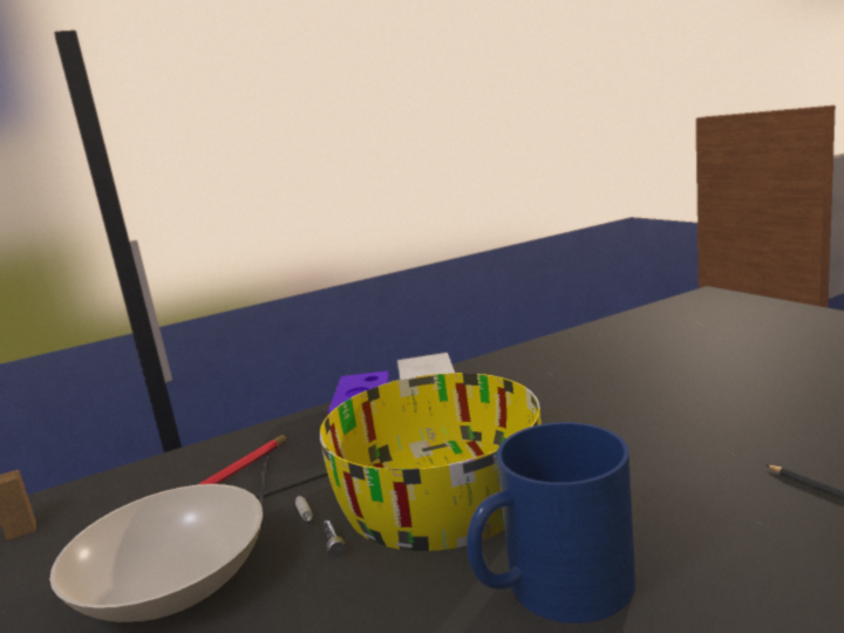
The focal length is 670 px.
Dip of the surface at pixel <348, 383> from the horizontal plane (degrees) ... 2
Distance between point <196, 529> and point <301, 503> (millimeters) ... 96
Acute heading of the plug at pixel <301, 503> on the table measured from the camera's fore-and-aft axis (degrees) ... 21
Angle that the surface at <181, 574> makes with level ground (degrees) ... 0
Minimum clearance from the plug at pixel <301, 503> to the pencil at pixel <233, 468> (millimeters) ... 111
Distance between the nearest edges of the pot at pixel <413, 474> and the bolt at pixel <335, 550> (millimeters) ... 13
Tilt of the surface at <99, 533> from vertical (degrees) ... 25
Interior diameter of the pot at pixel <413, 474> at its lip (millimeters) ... 200
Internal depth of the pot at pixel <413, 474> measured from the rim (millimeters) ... 74
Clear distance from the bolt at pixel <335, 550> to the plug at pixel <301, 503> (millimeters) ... 19
